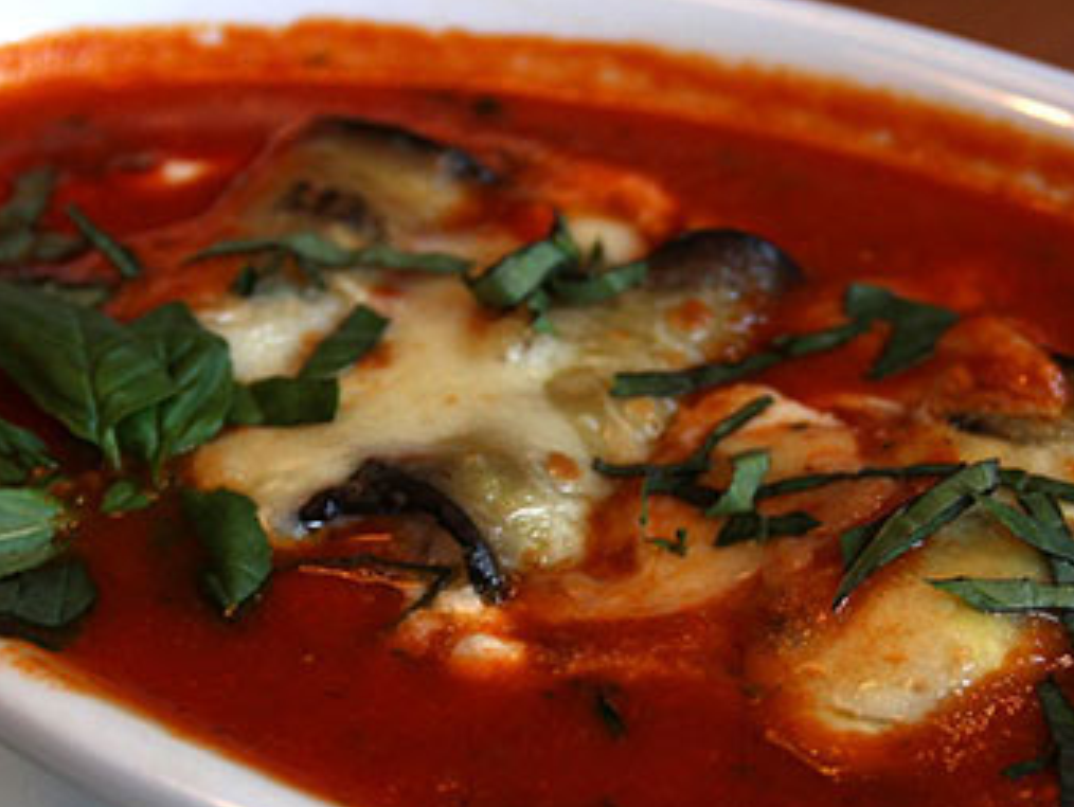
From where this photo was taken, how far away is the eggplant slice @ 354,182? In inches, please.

Somewhere near 15.4 in.

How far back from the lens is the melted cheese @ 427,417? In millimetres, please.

It's 357 mm away.

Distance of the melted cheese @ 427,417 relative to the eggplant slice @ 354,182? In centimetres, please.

Around 4.6 cm.

